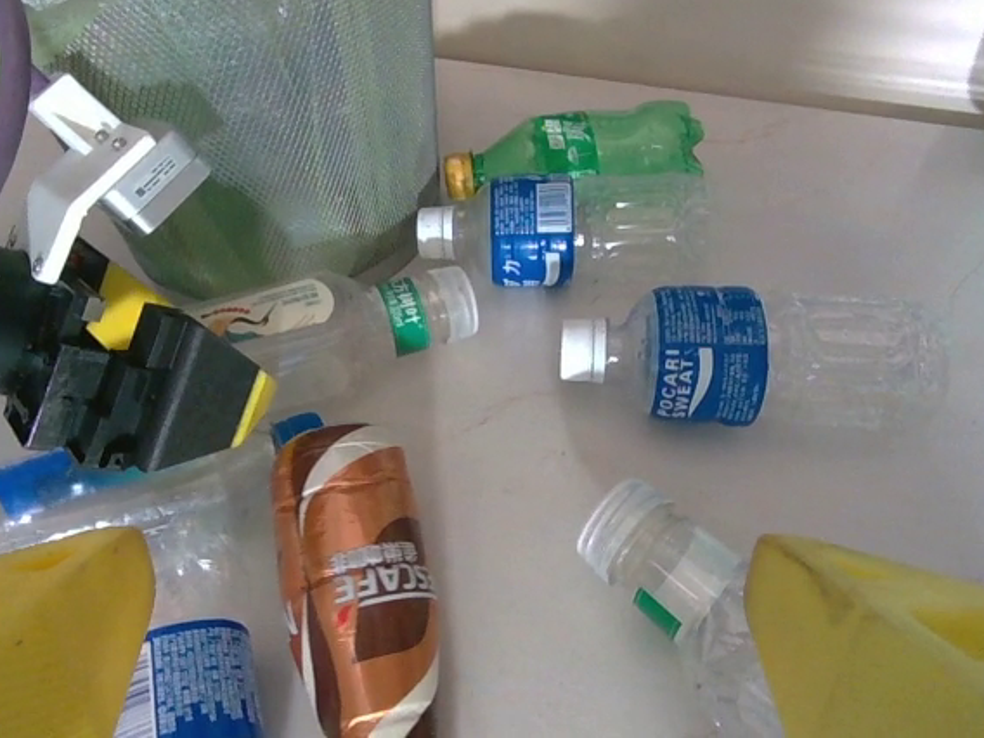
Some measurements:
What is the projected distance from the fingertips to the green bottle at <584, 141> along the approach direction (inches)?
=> 13.6
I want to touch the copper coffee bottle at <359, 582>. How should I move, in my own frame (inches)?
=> 1.2 left, 4.6 down, 4.0 forward
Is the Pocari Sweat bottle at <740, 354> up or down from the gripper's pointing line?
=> down
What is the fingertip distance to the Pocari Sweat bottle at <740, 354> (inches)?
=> 9.2
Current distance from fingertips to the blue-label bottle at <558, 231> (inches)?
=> 11.3
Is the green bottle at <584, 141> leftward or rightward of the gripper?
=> right
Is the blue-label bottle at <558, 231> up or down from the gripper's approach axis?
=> down
